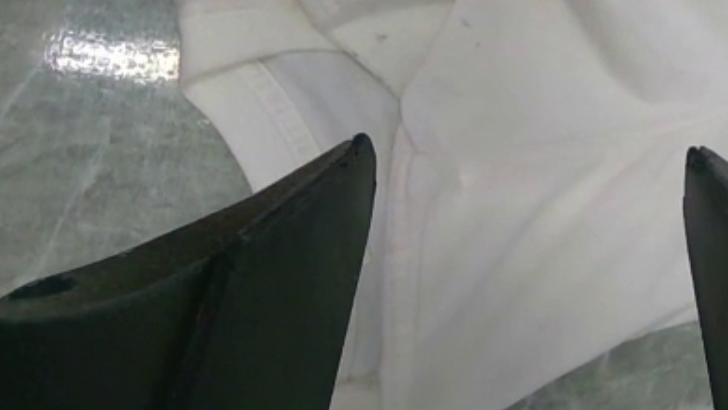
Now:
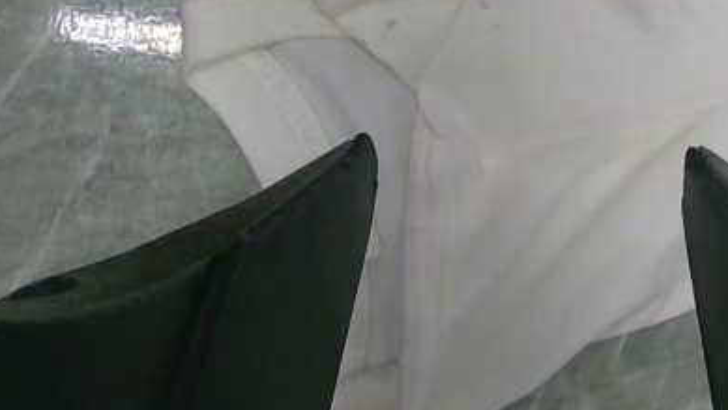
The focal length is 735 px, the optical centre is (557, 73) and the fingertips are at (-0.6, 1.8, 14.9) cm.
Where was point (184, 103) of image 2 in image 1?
[182, 115]
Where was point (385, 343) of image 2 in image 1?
[368, 355]
